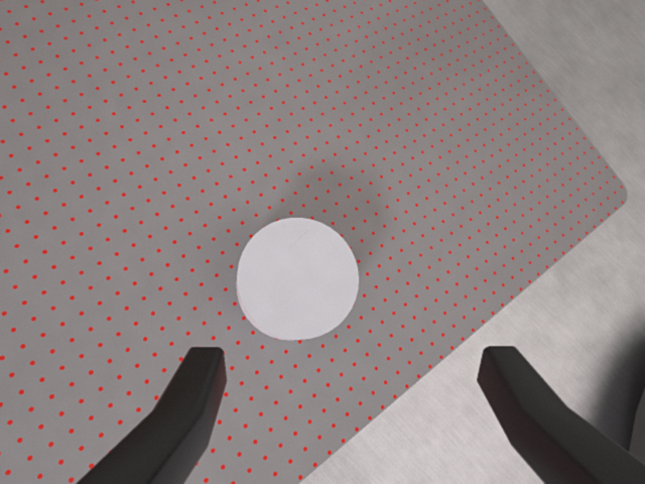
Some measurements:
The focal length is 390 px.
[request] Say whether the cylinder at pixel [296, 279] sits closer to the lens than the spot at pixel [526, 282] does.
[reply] Yes.
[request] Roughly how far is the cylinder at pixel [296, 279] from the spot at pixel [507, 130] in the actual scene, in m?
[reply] About 0.175 m.
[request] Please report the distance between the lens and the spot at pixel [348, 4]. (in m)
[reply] About 0.245 m.
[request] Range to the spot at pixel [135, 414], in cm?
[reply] About 16.3 cm.
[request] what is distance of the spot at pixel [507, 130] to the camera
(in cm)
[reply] About 24.8 cm.
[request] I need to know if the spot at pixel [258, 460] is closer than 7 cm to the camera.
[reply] No.
